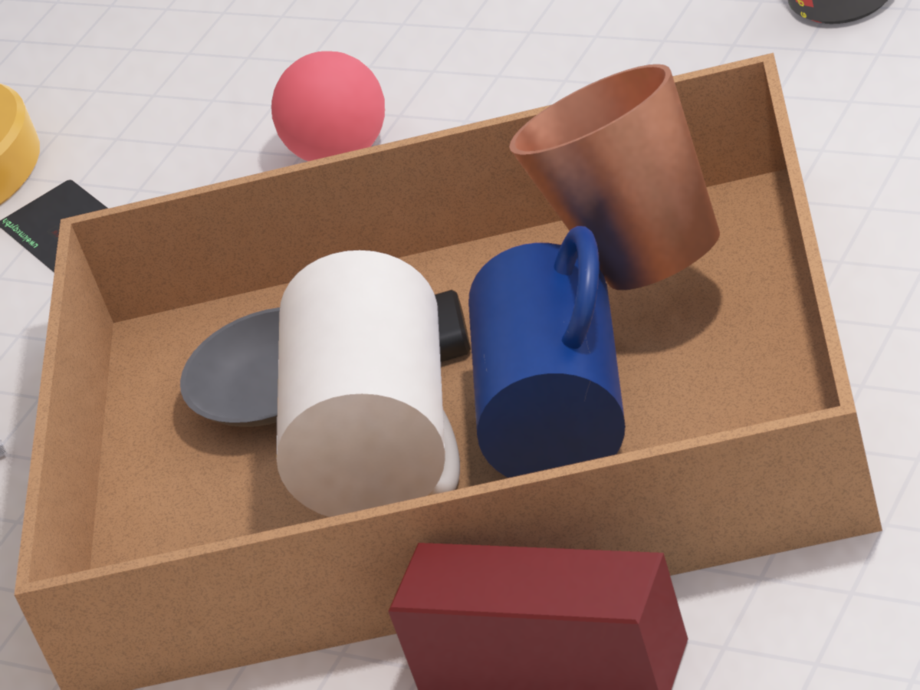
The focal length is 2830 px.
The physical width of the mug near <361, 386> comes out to 0.08 m.
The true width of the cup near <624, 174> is 0.08 m.
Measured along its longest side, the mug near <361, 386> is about 0.13 m.
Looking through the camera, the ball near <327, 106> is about 1.62 m away.
